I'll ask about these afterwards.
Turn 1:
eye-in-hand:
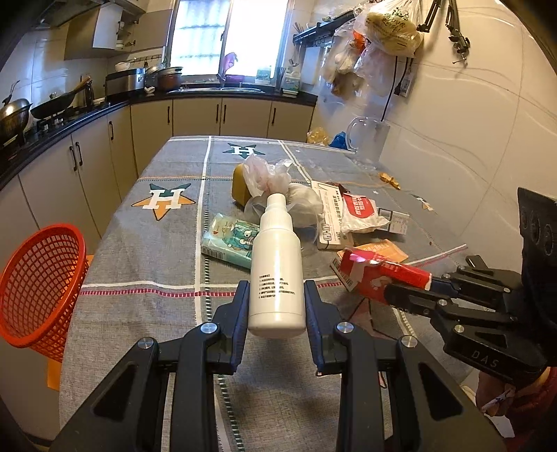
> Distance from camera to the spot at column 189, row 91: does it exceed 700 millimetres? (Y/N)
Y.
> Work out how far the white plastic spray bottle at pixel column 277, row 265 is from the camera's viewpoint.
Around 109 millimetres.
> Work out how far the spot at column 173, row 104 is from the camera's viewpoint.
Around 1216 millimetres.
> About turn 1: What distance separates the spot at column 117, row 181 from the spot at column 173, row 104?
Around 679 millimetres.
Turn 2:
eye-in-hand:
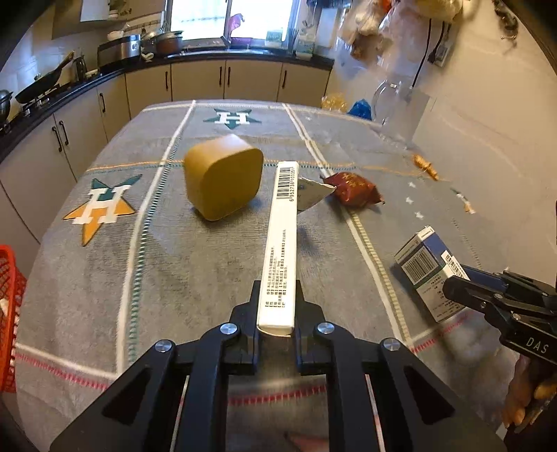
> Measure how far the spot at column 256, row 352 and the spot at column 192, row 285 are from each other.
Around 91 millimetres.
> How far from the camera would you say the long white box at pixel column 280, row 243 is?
Around 98 millimetres.
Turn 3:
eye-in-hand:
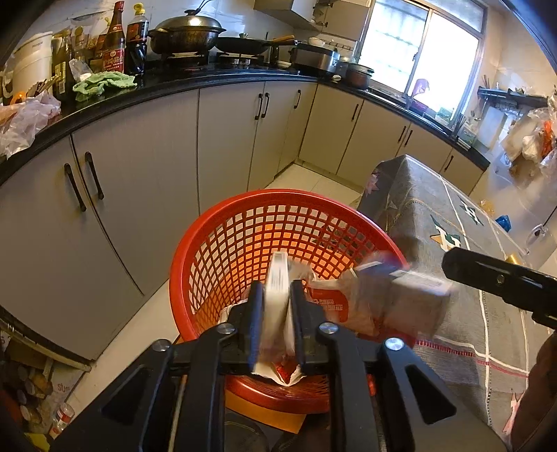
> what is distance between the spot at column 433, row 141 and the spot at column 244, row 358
Around 1671 millimetres.
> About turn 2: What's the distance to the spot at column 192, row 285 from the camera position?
Around 143 millimetres.
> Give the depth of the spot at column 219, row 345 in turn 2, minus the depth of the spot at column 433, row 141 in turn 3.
-1042 millimetres.
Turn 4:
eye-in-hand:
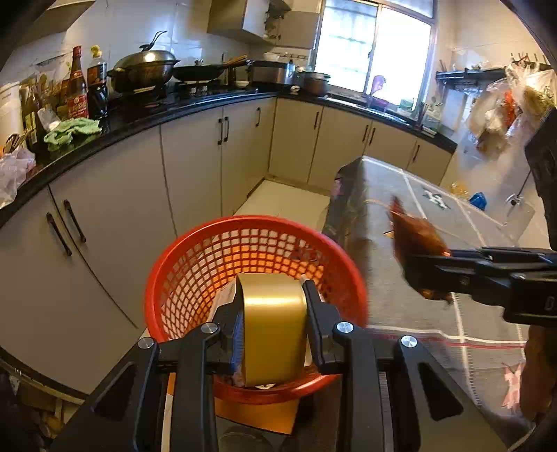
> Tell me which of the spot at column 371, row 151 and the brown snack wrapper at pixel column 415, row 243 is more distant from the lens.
The spot at column 371, row 151.
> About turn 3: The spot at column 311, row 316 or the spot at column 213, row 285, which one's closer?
The spot at column 311, row 316.
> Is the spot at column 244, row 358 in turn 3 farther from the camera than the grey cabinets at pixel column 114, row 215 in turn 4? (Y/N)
N.
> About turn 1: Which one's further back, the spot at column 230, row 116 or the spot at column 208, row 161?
The spot at column 230, row 116.
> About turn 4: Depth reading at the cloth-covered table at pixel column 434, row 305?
Around 190 millimetres.
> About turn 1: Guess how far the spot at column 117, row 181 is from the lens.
Around 1135 millimetres.
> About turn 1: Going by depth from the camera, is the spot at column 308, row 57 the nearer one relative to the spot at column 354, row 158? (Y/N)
N.
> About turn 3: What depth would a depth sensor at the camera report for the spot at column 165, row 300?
Around 782 millimetres.
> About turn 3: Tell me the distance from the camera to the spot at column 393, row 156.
Around 1334 millimetres.
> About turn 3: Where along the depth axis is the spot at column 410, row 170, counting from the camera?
Around 395 millimetres.
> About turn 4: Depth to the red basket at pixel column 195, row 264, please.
Around 240 millimetres.
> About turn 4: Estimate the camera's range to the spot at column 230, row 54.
Around 1360 millimetres.
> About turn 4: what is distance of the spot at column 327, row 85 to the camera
Around 1542 millimetres.
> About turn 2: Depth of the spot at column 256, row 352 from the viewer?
Around 70 millimetres.
